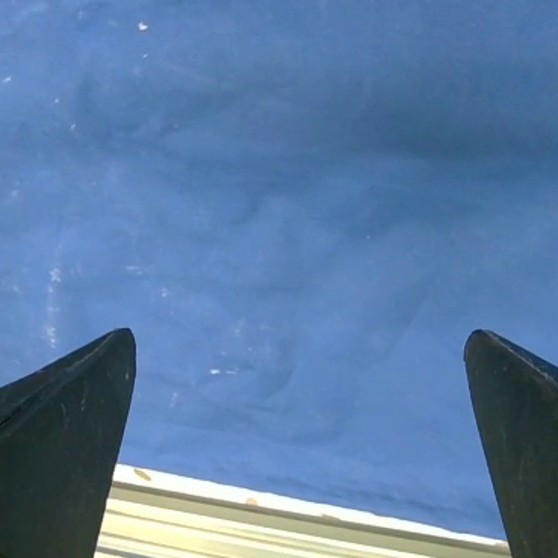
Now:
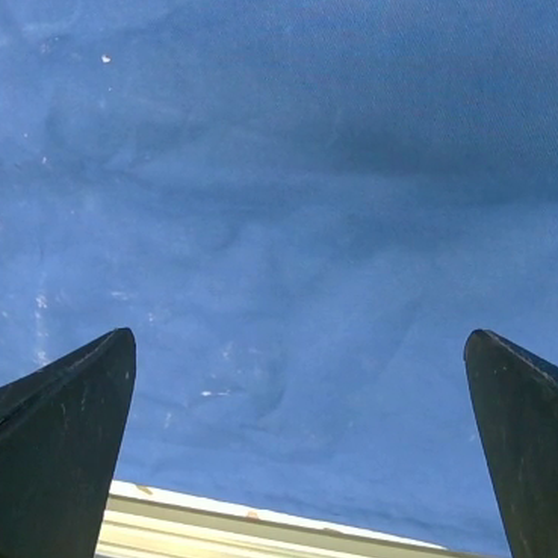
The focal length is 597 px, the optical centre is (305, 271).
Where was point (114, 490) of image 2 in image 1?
[113, 483]
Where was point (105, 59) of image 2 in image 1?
[142, 27]
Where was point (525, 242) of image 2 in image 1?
[538, 218]
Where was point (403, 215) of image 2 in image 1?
[421, 189]
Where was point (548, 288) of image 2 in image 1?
[557, 264]
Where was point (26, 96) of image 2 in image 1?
[59, 62]
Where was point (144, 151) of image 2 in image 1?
[172, 121]
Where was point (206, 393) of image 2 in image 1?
[214, 372]
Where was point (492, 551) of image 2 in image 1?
[493, 533]
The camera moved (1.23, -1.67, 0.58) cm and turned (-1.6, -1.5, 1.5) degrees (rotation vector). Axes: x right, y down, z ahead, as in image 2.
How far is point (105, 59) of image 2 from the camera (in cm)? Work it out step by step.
In image 1: (142, 27)
Lens distortion: small
Without the rotation = (142, 27) rotated by (1.6, 1.5, -1.5) degrees = (150, 13)
Disparity in y = 13 − 59 = -46 px
Pixels from centre = 13 − 271 = -258 px
Depth = (focal length × move down − pixels from centre × move ahead) ÷ disparity = (597 × (-1.67) − (-258) × 0.58) ÷ (-46) = (-996.99 − (-149.64)) ÷ (-46) = -847.35 ÷ (-46) = 18.4 cm
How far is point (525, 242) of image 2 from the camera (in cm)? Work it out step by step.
In image 1: (538, 218)
Lens distortion: small
Without the rotation = (538, 218) rotated by (1.6, 1.5, -1.5) degrees = (555, 194)
Disparity in y = 194 − 242 = -48 px
Pixels from centre = 194 − 271 = -77 px
Depth = (focal length × move down − pixels from centre × move ahead) ÷ disparity = (597 × (-1.67) − (-77) × 0.58) ÷ (-48) = (-996.99 − (-44.66)) ÷ (-48) = -952.33 ÷ (-48) = 19.8 cm
